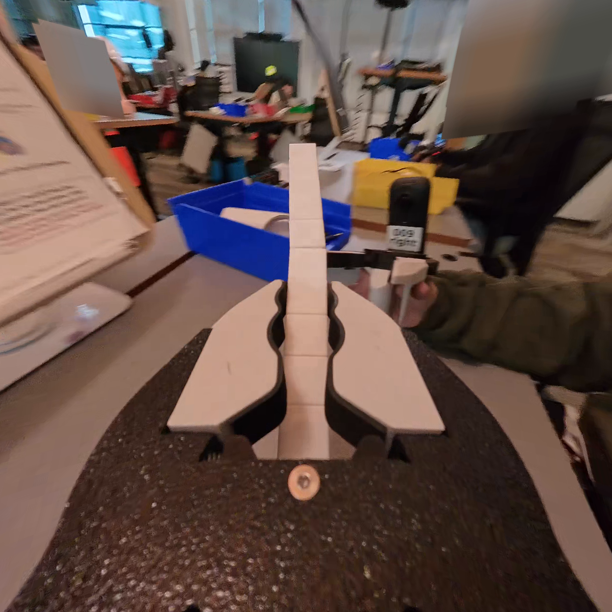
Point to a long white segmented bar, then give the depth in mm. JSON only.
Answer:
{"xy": [304, 212], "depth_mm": 152}

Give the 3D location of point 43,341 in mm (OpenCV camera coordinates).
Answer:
(-328, 44, 321)

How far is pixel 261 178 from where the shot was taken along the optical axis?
0.768 m

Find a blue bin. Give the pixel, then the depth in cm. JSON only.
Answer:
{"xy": [231, 231], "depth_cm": 43.0}

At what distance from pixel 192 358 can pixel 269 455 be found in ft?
0.669

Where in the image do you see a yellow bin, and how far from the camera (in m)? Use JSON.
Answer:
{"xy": [381, 185], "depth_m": 0.742}

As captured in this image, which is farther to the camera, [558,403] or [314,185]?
[558,403]

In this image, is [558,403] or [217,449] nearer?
[217,449]

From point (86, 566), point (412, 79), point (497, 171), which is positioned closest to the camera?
point (86, 566)

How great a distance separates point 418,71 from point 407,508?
10.019 ft

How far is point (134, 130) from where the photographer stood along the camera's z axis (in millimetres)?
1710

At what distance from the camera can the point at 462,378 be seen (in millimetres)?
334

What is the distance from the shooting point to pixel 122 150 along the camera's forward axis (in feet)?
8.928

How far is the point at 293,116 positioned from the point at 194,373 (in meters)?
4.834

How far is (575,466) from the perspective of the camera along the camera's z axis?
10.89 inches

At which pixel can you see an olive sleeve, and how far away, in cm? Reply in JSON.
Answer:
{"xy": [496, 324], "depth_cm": 33.5}

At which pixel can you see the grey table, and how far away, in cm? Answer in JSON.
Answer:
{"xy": [99, 381], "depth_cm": 28.9}

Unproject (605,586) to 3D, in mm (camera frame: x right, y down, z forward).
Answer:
(221, 208, 190)

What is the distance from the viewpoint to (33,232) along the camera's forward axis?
0.252 m

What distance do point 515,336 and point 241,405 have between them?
15.59 inches

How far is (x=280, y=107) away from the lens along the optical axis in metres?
4.106

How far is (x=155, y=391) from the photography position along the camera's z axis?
0.071 metres
